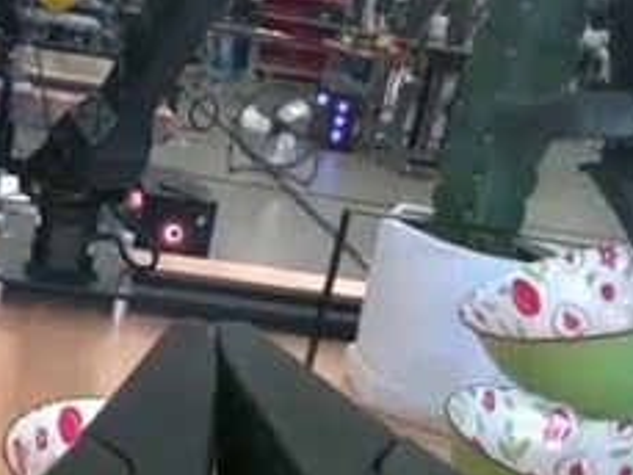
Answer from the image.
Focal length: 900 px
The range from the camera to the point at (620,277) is 50.0 cm.
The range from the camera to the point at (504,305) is 52.0 cm.
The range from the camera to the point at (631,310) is 49.3 cm.
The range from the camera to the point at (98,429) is 7.2 cm.
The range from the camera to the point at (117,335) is 76.5 cm.
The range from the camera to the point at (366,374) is 75.8 cm.
